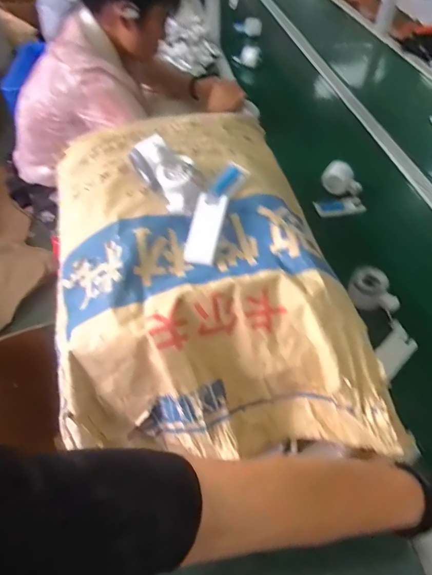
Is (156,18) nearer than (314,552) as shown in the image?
No

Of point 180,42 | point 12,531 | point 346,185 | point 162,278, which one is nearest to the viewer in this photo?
point 12,531

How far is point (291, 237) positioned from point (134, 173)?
273mm

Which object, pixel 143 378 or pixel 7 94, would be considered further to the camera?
pixel 7 94

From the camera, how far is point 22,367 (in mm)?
1133

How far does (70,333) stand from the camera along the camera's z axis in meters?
0.484

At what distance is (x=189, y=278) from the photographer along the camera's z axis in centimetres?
50.8

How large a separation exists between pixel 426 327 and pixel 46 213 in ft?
3.640

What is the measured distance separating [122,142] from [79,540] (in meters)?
0.635

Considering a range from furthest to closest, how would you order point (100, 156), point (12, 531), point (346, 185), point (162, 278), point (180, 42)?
1. point (180, 42)
2. point (346, 185)
3. point (100, 156)
4. point (162, 278)
5. point (12, 531)

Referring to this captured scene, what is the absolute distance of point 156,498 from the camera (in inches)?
10.05

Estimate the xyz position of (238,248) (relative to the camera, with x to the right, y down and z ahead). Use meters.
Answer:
(0.030, -0.053, 0.536)

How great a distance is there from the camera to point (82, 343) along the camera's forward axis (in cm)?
46.7

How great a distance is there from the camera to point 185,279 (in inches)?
19.96

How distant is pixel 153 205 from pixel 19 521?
0.434 meters

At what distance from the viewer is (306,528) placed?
307 mm

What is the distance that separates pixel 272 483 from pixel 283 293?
0.226 metres

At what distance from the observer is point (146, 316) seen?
0.456 m

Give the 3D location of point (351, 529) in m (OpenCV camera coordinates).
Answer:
(0.112, 0.200, 0.325)

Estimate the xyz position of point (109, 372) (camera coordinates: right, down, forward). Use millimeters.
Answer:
(-124, 99, 459)

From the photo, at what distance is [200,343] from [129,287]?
0.113m

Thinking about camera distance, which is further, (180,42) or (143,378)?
(180,42)

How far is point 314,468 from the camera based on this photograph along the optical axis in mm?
313
